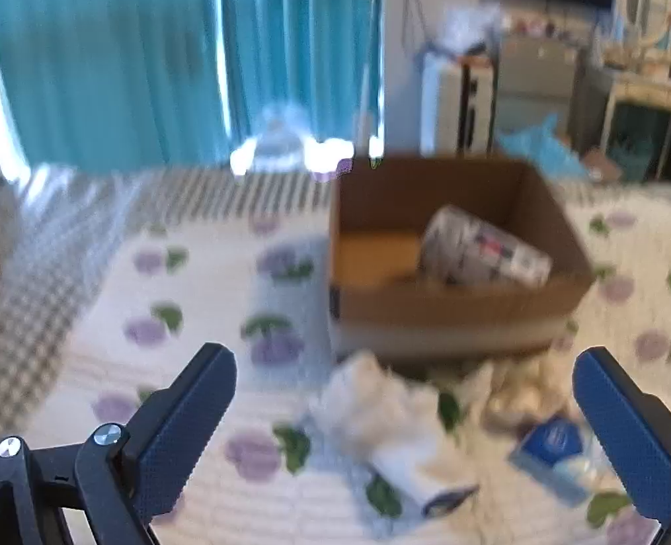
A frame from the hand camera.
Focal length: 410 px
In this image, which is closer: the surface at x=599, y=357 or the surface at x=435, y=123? the surface at x=599, y=357
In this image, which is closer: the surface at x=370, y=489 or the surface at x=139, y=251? the surface at x=370, y=489
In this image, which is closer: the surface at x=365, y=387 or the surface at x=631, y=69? the surface at x=365, y=387
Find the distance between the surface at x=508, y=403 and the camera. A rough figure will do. around 304 millimeters
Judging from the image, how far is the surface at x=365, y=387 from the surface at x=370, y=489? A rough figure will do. around 79 millimeters
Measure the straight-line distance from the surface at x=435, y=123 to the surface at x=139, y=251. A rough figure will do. around 1592 millimeters
